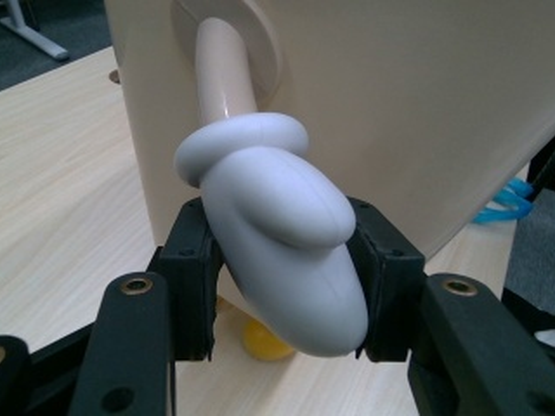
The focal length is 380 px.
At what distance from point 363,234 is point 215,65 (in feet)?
0.20

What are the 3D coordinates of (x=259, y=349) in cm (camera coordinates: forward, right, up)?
(27.1, -1.4, -10.2)

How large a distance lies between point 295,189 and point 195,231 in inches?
1.04

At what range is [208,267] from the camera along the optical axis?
78 millimetres

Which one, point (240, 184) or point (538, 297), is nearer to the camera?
point (240, 184)

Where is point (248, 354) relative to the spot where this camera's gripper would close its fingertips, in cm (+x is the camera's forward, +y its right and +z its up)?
(16.8, -2.1, -10.3)

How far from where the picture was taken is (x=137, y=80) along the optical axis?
0.17 metres

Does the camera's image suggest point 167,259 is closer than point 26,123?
Yes

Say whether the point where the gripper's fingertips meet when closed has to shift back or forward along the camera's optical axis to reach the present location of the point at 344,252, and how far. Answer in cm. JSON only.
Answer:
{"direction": "back", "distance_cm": 3.0}

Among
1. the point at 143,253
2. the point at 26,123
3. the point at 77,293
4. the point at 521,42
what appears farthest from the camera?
the point at 26,123

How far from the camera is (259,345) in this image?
271 mm

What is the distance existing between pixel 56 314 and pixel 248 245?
0.26 meters

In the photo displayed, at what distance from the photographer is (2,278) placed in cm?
28.6

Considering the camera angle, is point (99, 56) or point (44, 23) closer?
point (99, 56)

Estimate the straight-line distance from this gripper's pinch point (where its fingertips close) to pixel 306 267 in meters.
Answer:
0.04

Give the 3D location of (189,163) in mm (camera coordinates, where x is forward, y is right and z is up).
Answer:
(87, -21, 10)

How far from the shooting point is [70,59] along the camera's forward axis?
1.69m

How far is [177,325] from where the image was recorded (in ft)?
0.25

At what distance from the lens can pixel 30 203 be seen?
340 mm

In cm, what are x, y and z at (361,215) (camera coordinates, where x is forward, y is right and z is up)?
(9.9, 2.1, -0.2)

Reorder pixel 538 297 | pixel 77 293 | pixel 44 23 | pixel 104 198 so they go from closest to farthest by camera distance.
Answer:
pixel 77 293, pixel 104 198, pixel 538 297, pixel 44 23

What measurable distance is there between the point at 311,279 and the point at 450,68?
6.6 cm

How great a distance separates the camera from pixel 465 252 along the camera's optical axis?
382mm

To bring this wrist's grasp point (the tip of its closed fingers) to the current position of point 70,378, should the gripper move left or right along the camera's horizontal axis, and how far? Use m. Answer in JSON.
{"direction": "left", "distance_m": 0.035}

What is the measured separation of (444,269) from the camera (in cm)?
36.4

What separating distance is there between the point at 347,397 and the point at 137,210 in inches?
9.59

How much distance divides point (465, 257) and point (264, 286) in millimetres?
350
